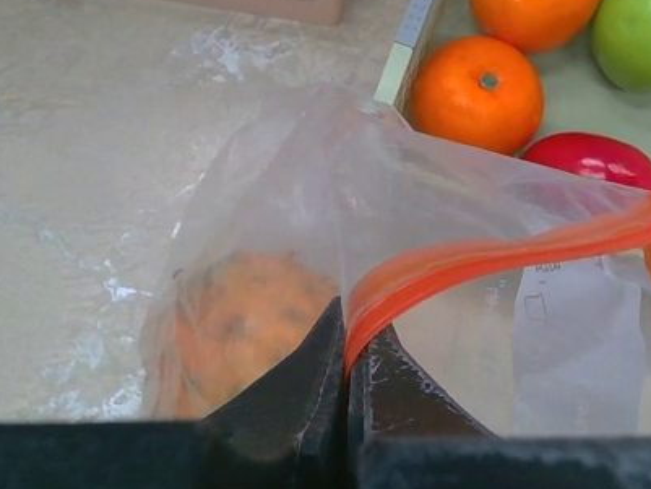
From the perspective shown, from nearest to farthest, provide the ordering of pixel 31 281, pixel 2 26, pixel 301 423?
pixel 301 423
pixel 31 281
pixel 2 26

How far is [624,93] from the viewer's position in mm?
395

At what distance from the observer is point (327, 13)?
397mm

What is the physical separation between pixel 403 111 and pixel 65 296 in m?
0.221

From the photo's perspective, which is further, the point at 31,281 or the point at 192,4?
the point at 192,4

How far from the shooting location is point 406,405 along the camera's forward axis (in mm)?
84

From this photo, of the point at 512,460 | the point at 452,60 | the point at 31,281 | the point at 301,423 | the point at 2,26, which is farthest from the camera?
the point at 2,26

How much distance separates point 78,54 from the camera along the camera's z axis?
407 millimetres

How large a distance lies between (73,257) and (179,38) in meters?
0.151

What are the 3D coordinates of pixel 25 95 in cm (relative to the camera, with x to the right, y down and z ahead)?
(-18.4, -9.3, 40.2)

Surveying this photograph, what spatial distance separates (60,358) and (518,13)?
1.062 feet

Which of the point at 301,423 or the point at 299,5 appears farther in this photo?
the point at 299,5

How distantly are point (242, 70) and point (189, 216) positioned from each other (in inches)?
3.96

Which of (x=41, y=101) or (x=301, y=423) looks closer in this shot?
(x=301, y=423)

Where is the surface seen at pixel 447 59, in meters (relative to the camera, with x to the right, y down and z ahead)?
(0.069, -0.104, 0.345)

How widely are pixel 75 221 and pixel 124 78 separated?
0.094 metres

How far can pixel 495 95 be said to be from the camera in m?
0.338

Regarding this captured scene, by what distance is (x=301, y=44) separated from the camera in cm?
40.7

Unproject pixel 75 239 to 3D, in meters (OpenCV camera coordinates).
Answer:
(-0.145, -0.004, 0.385)

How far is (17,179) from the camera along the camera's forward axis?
392mm

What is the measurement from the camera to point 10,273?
38.2cm

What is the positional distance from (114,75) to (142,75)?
0.017m

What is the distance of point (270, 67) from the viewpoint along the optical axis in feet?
1.327
